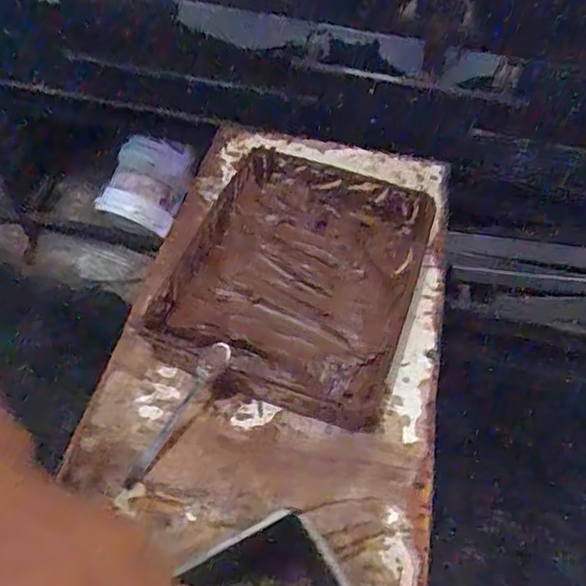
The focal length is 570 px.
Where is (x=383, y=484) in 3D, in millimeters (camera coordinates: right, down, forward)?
(95, 202, 602)

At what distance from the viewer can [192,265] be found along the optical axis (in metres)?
0.767

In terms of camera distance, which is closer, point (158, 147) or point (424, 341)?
point (424, 341)

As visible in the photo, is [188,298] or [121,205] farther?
[121,205]

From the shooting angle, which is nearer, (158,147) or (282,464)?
(282,464)

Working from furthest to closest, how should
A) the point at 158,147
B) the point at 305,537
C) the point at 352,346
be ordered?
the point at 158,147
the point at 352,346
the point at 305,537

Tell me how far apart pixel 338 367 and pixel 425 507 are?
0.572 feet

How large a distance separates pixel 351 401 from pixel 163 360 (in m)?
0.224

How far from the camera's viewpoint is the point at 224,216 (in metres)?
0.819

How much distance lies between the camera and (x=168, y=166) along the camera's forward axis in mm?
1452

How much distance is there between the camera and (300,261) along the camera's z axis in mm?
743

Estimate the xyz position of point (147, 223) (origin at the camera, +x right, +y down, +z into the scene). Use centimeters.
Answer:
(-38.7, -18.6, 151.9)

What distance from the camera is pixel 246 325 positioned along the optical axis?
689 mm

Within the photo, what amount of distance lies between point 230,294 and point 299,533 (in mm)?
404

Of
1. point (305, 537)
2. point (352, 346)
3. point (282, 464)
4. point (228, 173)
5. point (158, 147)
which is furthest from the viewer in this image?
point (158, 147)

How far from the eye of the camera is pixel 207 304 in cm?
71.8

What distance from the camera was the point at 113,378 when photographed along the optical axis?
0.671 m

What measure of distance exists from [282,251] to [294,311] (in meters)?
0.100

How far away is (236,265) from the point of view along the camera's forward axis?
2.499ft

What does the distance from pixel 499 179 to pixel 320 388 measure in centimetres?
43.5

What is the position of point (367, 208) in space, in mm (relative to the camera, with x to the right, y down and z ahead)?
(104, -119, 803)

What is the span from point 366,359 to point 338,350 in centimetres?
3.5

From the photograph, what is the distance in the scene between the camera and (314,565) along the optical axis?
0.328 metres
